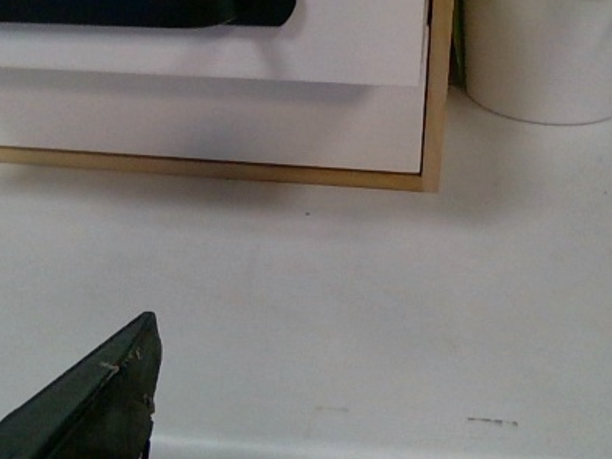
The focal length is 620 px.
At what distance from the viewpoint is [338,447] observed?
0.257 m

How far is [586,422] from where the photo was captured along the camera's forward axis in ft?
0.847

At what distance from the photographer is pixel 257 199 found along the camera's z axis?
1.381ft

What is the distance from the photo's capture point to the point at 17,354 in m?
0.313

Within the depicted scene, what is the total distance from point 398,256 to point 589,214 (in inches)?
5.27

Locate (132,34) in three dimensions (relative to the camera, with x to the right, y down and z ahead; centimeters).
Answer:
(-7.8, -8.8, 27.8)

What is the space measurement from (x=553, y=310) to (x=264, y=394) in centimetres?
15.4

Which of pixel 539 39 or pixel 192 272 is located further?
pixel 539 39

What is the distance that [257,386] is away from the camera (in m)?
0.286

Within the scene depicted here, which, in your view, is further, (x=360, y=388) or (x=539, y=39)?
(x=539, y=39)

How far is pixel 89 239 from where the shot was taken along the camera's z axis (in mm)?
391

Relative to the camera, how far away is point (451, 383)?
0.281 m

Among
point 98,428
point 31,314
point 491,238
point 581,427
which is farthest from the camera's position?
point 491,238

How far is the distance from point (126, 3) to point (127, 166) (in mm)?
226

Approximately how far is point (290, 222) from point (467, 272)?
11.6 centimetres

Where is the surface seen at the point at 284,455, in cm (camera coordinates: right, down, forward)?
(-0.8, 9.1, 25.8)

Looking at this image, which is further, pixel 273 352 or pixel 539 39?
pixel 539 39

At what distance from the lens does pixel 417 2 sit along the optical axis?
245 millimetres

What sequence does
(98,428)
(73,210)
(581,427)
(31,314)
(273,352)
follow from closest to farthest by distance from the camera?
(98,428) < (581,427) < (273,352) < (31,314) < (73,210)

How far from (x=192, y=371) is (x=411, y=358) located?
10.3 cm

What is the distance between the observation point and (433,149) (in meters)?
0.405

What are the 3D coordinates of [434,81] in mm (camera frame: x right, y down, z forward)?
(81, -93, 379)

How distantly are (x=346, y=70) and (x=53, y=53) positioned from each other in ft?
0.453
